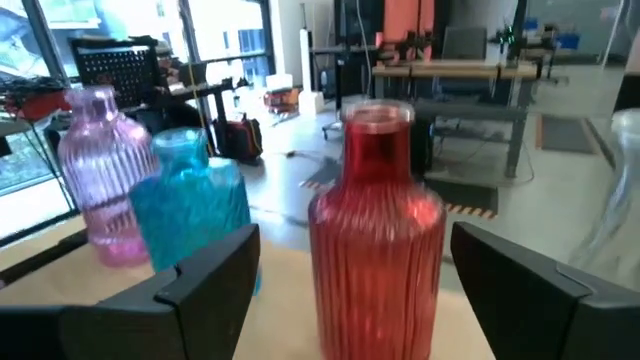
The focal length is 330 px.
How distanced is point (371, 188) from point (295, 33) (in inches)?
204.00

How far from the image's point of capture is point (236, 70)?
14.172ft

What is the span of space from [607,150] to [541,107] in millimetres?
1600

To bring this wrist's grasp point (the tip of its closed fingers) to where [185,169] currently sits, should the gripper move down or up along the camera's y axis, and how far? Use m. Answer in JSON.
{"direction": "up", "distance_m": 0.025}

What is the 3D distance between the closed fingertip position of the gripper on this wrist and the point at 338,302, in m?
0.04

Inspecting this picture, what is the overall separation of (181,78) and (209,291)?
2.67 m

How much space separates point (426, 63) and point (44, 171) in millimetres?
3650

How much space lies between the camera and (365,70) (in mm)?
3393

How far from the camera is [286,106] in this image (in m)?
4.85

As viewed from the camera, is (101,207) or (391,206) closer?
(391,206)

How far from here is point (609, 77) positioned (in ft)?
15.21

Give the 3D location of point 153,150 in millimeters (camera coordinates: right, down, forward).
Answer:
(-93, -16, 173)

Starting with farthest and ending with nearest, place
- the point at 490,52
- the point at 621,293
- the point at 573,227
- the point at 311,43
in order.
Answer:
the point at 311,43 > the point at 490,52 > the point at 573,227 > the point at 621,293

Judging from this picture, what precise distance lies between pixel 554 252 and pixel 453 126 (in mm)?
1829

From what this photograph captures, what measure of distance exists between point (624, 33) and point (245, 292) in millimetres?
6353

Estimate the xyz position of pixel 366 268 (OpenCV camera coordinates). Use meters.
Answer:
(0.015, 0.033, 0.122)

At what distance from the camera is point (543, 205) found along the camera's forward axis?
2.18 m

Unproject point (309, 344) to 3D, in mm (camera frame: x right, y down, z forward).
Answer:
(-9, 91, 179)

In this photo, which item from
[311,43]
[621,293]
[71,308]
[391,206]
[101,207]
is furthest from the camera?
[311,43]

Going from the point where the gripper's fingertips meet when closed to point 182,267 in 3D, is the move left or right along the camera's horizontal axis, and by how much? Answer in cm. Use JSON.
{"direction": "left", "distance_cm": 4.3}

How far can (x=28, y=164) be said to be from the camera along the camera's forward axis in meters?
2.85

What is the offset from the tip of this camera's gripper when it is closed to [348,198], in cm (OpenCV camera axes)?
(-0.2, -1.2, 1.4)

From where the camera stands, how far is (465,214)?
6.978 feet

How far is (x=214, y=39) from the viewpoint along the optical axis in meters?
3.99

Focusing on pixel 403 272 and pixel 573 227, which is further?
pixel 573 227

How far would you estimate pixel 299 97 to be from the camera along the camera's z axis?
488.1cm

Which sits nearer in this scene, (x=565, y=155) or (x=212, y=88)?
(x=212, y=88)
